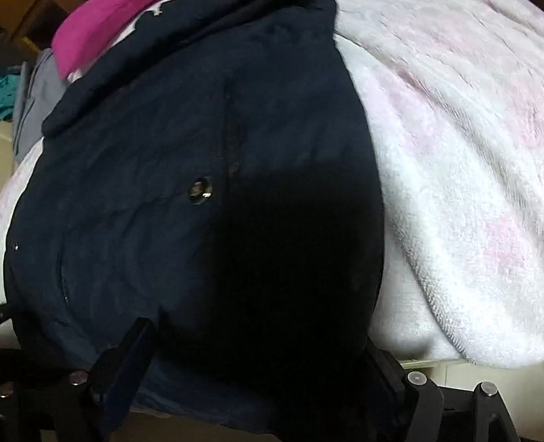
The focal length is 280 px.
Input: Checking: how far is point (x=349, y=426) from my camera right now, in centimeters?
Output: 8.5
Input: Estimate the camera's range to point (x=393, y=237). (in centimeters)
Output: 11.2
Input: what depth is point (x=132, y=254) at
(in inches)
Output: 5.2
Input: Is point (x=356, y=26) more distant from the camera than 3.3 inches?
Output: Yes
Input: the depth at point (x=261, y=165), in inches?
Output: 4.6
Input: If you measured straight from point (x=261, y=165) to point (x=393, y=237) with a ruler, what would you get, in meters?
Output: 0.064
